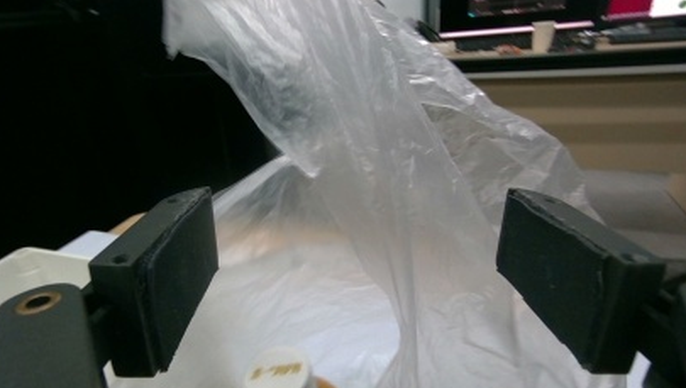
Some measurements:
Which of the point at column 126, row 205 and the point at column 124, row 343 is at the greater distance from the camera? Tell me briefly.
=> It's the point at column 126, row 205.
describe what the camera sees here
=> A crinkled clear plastic bag stands between two black gripper jaws, with a round white top at the bottom, a white container edge at left, and a cluttered desk behind.
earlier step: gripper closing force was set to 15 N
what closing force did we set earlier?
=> The closing force was set to 15 N.
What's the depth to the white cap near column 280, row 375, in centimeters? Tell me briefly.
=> The white cap near column 280, row 375 sits about 15.2 cm away.
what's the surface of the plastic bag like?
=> crinkled and translucent
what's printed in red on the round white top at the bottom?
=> the print is gold-brown, not red
